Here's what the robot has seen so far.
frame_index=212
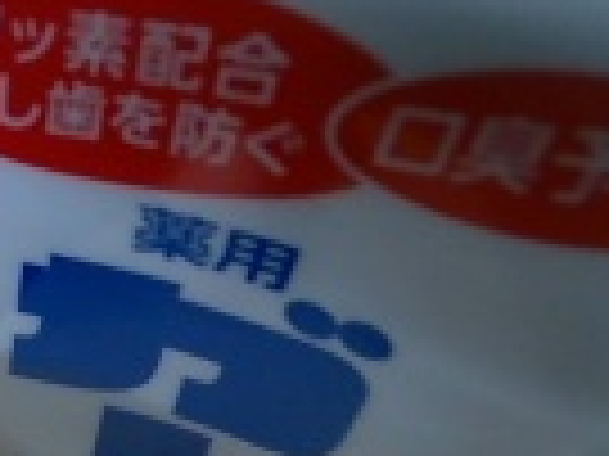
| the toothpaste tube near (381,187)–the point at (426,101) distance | 0.6 cm. |
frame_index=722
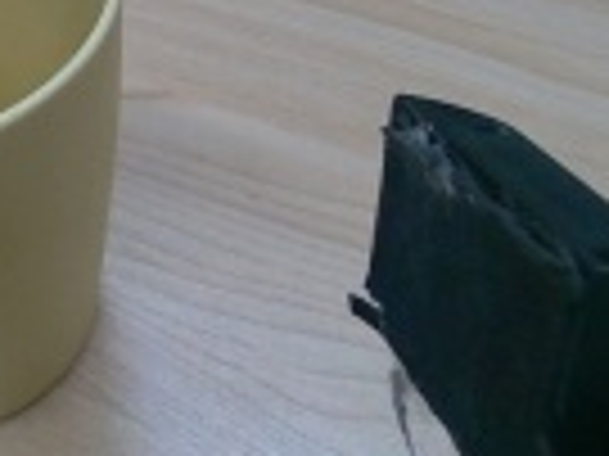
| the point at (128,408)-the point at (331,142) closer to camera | The point at (128,408). |
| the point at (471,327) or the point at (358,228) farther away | The point at (358,228). |
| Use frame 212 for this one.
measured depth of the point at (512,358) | 5.9 cm. |
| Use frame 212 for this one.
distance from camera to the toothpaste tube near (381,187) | 5.2 cm. |
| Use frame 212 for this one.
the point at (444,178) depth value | 5.1 cm. |
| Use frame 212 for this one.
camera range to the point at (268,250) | 5.6 cm. |
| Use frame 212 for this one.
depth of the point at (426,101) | 4.8 cm. |
